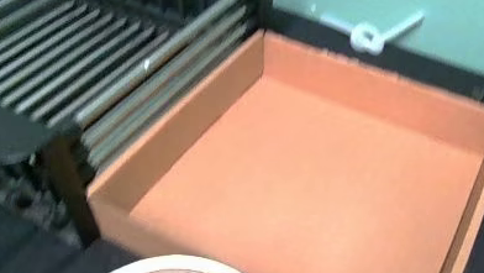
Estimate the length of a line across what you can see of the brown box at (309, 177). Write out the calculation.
Physical span: about 20.1 cm
Edges: (176, 105), (465, 262)
Span in the image = sqrt((465 - 176)^2 + (262 - 105)^2) = 329 px
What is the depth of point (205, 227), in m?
0.305
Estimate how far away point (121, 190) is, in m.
0.296
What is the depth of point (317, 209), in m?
0.317
